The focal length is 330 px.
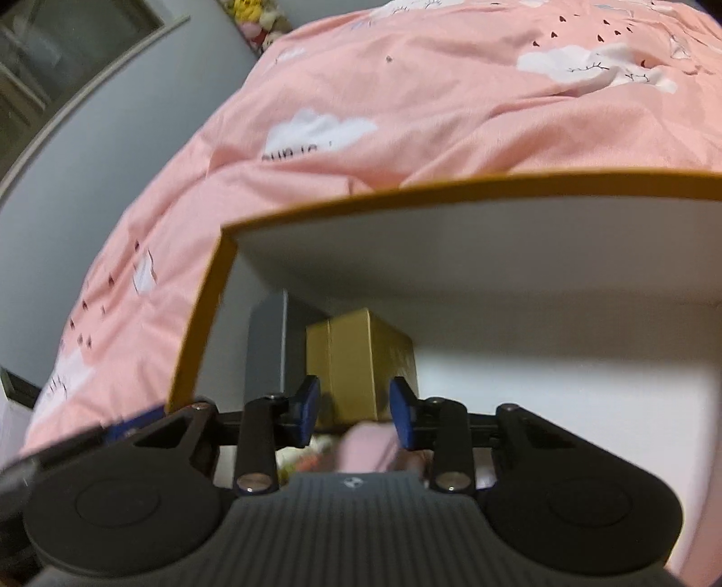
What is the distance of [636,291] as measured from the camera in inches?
5.21

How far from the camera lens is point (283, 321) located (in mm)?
192

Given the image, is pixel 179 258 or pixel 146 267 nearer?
pixel 179 258

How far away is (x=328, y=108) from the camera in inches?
13.45

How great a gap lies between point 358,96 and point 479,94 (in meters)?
0.136

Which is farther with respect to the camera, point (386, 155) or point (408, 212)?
point (386, 155)

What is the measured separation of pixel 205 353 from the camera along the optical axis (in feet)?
0.602

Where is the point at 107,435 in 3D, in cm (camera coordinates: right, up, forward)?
(-13.9, -7.4, 14.2)

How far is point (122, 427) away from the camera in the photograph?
0.483 feet

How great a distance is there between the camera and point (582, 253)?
0.122 meters

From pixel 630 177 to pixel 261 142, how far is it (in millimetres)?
394

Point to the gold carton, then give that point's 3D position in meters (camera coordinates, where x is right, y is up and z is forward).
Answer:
(361, 361), at (0.003, -0.029, 0.171)

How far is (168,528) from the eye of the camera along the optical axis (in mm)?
40

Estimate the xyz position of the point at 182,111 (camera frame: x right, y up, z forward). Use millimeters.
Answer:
(-828, 923, 1278)

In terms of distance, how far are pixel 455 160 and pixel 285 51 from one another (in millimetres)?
816

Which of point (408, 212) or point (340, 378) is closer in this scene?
point (408, 212)

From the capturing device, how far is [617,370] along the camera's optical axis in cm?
14.3

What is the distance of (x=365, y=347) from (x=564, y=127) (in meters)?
0.241
